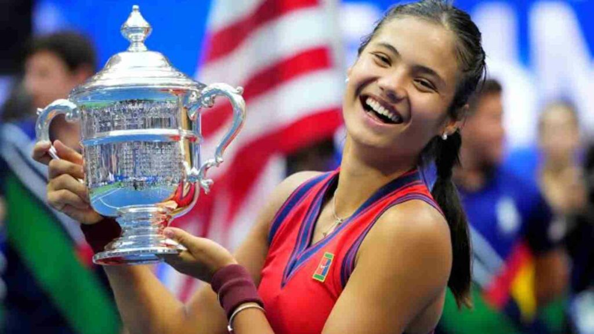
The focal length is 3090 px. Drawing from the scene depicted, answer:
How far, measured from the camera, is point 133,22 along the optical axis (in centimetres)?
643

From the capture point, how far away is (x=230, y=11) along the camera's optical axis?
11187 millimetres

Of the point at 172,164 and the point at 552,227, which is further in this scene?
the point at 552,227

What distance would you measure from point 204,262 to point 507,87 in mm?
6807

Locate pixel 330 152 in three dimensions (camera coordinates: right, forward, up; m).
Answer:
(0.12, 10.82, 0.05)

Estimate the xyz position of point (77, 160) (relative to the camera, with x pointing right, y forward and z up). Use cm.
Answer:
(-46, 654, 1)

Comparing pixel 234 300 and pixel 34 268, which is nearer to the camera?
pixel 234 300

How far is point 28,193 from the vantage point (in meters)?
11.6

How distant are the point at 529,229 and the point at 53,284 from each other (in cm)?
190

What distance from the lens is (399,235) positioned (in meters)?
6.06

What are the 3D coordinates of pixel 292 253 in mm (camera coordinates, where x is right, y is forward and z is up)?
(-9, 6395, -178)

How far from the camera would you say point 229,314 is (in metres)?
6.11

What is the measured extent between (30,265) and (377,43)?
214 inches

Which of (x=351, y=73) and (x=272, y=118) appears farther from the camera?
(x=272, y=118)

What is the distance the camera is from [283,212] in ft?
21.7

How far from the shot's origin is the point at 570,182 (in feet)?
44.3

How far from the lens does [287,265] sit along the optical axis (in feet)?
20.9

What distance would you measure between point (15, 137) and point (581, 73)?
2802mm

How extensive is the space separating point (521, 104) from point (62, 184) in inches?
271

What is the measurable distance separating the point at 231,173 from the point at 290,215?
4334mm

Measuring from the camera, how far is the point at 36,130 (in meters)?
6.36
